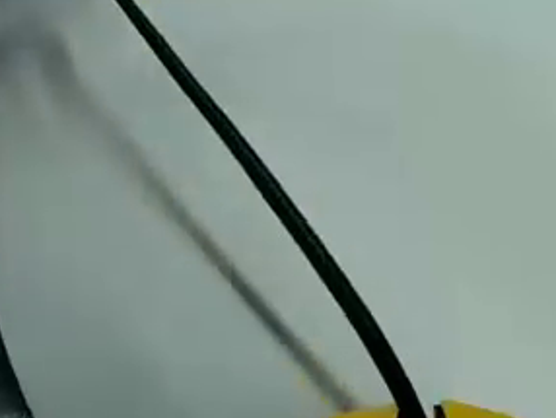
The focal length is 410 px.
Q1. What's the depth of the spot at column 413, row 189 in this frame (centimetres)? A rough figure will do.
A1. 18

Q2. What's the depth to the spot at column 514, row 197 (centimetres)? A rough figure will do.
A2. 17

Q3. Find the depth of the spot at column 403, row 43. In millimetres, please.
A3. 238

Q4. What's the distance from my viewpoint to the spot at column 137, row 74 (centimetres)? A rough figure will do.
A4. 26

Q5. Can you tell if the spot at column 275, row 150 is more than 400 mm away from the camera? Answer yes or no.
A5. No.

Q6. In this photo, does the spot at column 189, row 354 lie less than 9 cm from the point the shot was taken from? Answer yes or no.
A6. No.

